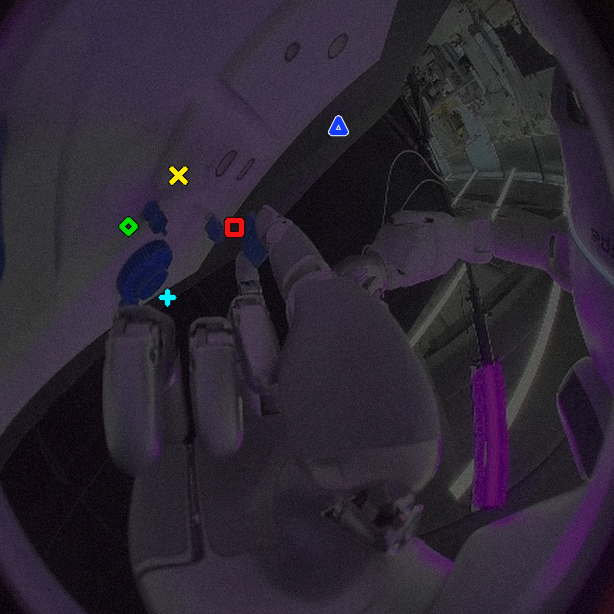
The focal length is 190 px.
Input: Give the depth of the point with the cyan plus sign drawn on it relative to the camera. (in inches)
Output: about 10.8 in
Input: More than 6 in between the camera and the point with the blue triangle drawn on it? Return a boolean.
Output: true
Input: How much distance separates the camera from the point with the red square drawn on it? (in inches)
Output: about 12.5 in
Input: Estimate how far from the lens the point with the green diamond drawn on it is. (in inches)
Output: about 3.5 in
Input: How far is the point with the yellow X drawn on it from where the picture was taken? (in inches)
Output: about 3.7 in
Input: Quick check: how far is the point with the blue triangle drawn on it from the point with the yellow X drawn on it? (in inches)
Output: about 12.1 in
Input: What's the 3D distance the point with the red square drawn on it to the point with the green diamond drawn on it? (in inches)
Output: about 9.4 in
